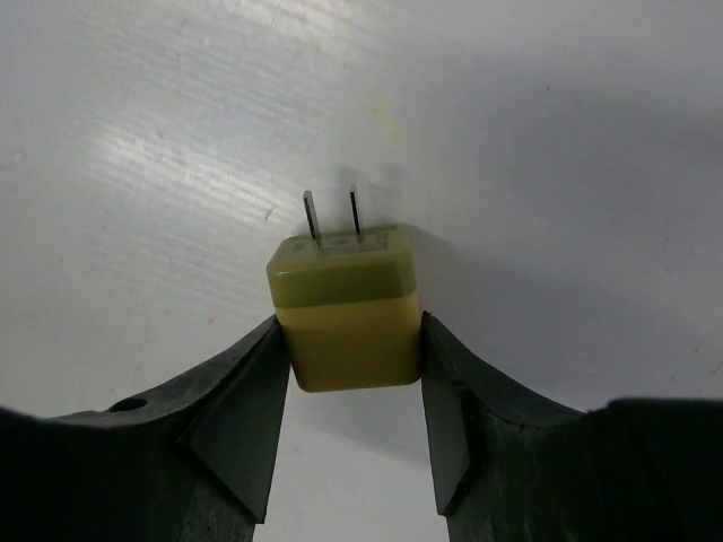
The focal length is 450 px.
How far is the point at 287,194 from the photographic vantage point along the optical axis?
0.452 ft

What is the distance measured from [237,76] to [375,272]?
6.8 centimetres

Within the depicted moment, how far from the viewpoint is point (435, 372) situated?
10.7 cm

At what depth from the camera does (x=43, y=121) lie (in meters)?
0.135

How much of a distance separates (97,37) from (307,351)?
0.107m

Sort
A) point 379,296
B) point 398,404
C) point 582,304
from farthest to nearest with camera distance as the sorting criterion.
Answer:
1. point 398,404
2. point 582,304
3. point 379,296

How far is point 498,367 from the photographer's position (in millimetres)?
156

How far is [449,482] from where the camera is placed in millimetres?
87

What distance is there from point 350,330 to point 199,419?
0.060m

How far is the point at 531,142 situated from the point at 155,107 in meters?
0.110

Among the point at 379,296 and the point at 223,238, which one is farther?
the point at 223,238

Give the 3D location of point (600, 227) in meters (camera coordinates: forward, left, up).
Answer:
(0.133, -0.069, 0.012)

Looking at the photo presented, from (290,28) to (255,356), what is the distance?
8.7 centimetres

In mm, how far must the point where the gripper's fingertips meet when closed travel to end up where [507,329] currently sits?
52

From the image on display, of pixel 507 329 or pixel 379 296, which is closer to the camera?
pixel 379 296

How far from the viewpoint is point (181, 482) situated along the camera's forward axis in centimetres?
6.4

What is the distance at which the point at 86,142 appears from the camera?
5.39 inches

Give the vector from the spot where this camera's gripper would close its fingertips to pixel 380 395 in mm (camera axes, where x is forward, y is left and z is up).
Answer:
(17, -9, -29)

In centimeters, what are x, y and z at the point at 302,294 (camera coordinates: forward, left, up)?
(12.1, 1.9, -0.7)

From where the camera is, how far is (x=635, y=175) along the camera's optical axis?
126 mm

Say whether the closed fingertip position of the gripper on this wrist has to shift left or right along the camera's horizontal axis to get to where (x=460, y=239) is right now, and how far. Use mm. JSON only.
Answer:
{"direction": "right", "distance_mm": 33}

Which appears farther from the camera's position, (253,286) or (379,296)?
(253,286)

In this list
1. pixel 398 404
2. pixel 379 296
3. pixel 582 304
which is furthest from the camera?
pixel 398 404

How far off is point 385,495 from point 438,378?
113 millimetres

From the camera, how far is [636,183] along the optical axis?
0.127 metres

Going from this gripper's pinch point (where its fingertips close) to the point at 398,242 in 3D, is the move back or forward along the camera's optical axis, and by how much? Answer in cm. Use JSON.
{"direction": "back", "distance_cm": 2.5}

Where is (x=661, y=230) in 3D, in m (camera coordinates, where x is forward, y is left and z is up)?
(0.131, -0.087, 0.011)
